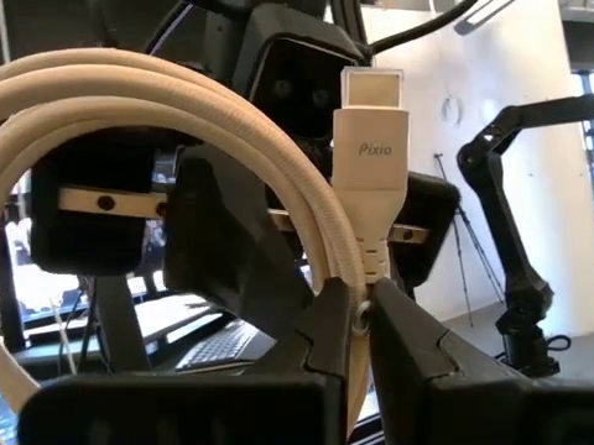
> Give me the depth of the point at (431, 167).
Close to 364.6 centimeters.
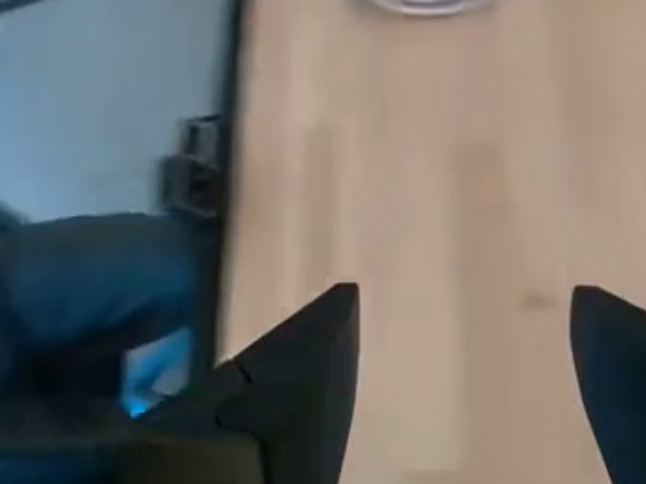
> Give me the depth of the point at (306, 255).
Close to 48.0 centimeters.
